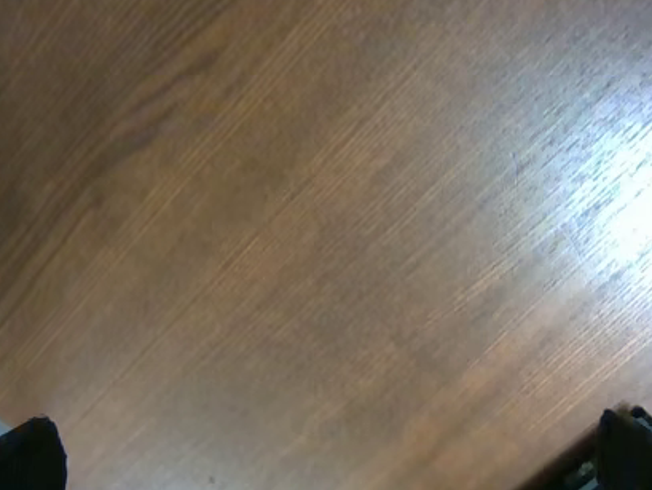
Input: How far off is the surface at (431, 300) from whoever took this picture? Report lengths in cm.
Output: Roughly 29.7 centimeters.
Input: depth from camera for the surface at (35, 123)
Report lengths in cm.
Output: Roughly 26.5 centimeters.
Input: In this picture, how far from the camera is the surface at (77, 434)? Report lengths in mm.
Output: Roughly 319 millimeters.
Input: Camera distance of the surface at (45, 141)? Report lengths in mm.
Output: Roughly 267 millimeters.
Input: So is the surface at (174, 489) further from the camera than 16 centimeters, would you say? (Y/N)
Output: Y.
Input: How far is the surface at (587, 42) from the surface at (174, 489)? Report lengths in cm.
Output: Roughly 35.4 centimeters.
